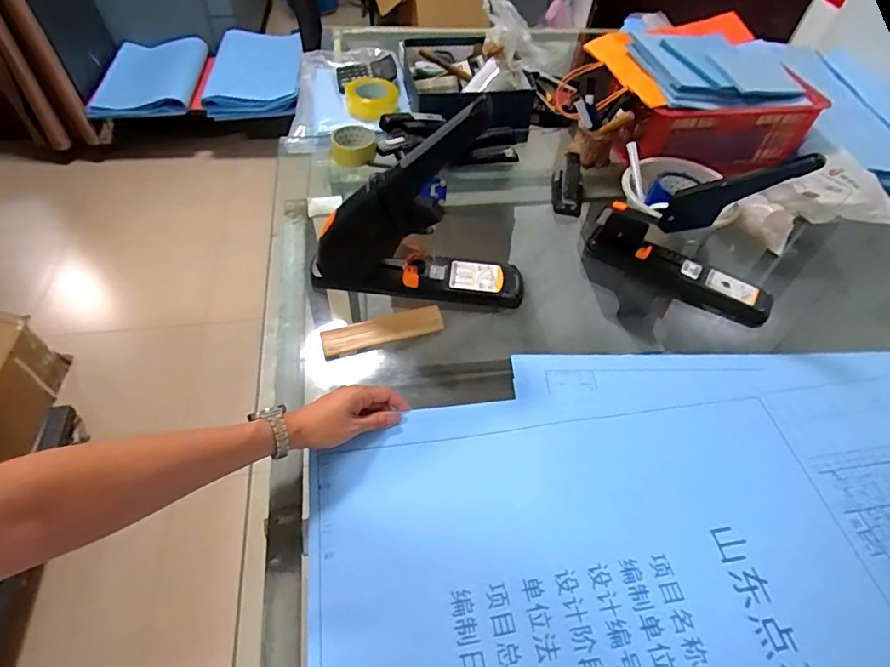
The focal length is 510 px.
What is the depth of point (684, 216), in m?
0.75
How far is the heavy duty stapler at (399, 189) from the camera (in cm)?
69.5
